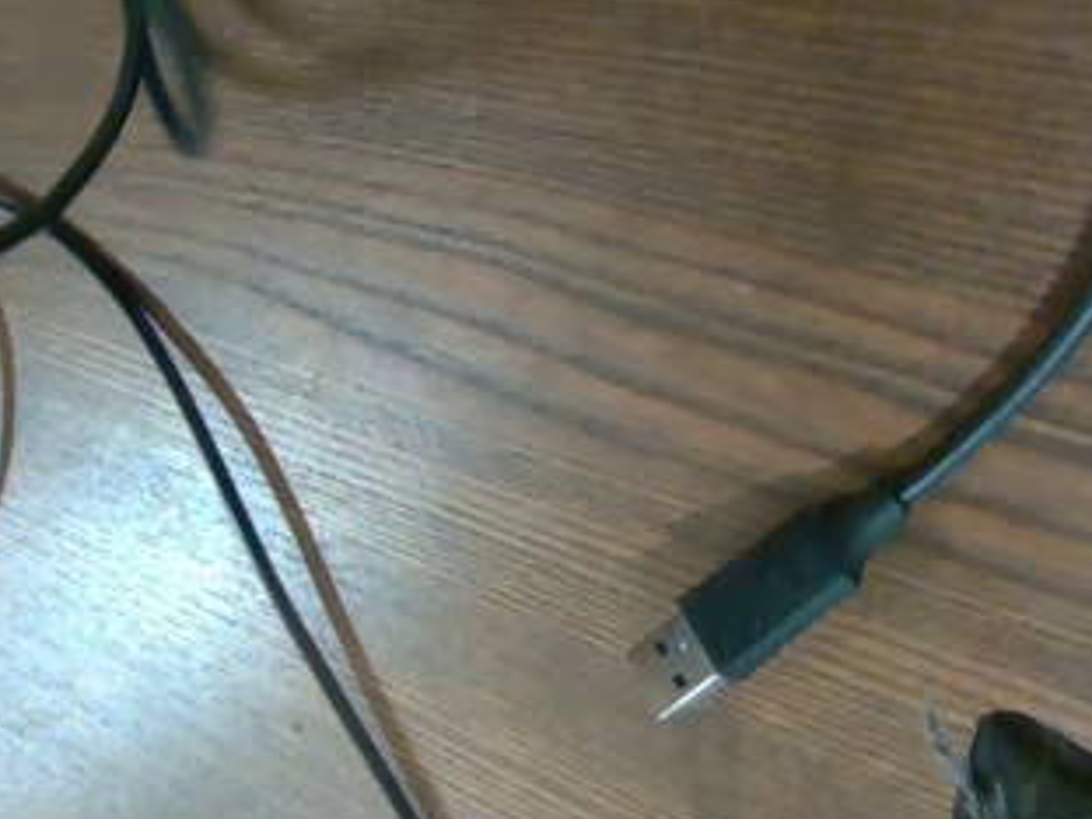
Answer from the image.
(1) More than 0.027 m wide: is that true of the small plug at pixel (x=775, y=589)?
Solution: no
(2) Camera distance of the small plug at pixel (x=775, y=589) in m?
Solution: 0.176 m
